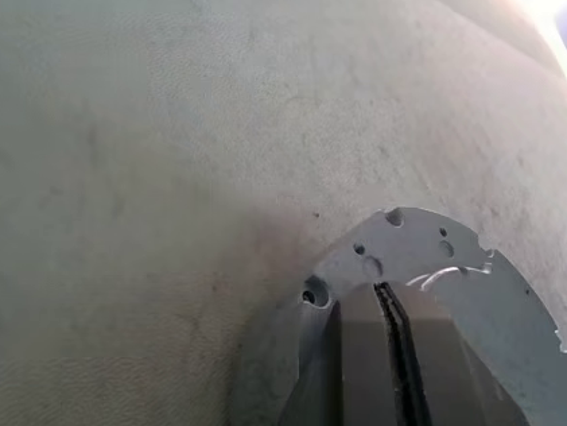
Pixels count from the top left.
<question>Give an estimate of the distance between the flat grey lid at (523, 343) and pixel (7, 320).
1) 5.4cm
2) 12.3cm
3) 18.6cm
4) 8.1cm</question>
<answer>2</answer>
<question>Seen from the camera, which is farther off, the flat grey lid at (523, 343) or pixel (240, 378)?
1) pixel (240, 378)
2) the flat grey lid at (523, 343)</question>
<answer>2</answer>
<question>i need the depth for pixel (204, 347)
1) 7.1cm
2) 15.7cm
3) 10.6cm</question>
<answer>3</answer>
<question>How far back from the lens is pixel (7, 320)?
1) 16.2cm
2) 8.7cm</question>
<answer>2</answer>
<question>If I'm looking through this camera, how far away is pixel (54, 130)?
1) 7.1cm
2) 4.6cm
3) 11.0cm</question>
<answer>3</answer>
